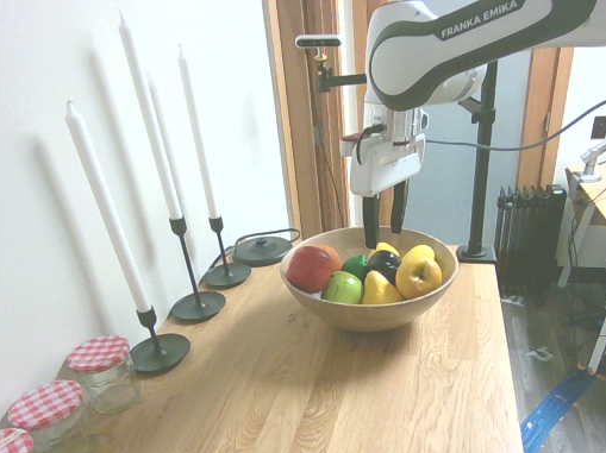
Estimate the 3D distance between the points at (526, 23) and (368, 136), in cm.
25.7
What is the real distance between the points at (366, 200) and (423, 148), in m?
0.162
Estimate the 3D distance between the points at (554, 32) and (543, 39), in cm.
1.2
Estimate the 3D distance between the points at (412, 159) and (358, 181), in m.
0.154
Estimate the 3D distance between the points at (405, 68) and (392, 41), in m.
0.036
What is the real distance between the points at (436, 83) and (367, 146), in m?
0.148
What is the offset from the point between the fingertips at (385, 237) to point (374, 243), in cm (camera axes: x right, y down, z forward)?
-2.2, 1.4, -4.2
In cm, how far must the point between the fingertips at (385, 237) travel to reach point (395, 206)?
5.9
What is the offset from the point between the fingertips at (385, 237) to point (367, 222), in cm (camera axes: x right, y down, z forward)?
-3.4, -1.7, -5.7
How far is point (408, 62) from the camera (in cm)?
53.3
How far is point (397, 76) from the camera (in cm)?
54.6
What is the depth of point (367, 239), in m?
0.770
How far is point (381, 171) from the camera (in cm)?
69.7
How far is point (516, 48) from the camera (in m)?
0.478
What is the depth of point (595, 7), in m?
0.440
